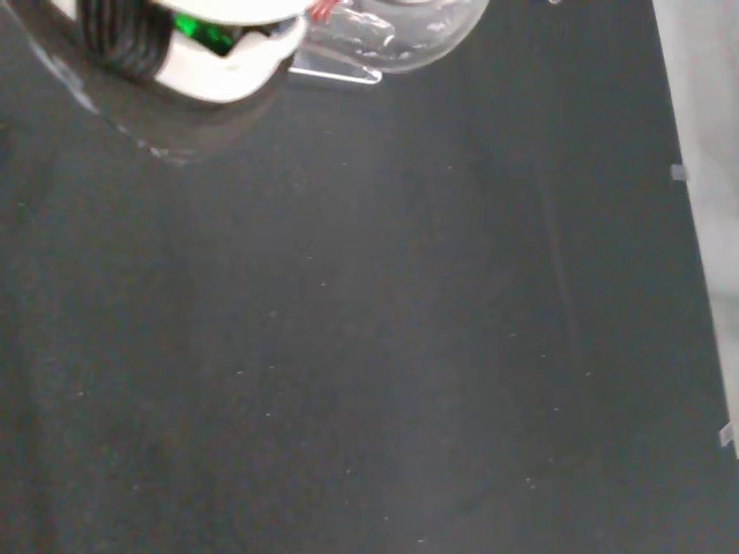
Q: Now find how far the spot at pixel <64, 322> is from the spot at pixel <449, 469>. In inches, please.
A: Roughly 9.7 in.
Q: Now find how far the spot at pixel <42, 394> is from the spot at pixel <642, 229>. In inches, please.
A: Roughly 22.3 in.
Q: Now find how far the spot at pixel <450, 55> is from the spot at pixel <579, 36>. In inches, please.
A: Roughly 8.1 in.
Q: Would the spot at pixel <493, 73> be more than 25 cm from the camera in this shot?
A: Yes.
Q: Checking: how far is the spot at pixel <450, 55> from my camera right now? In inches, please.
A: Roughly 19.2 in.
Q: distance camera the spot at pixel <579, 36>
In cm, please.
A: Roughly 63.5 cm.
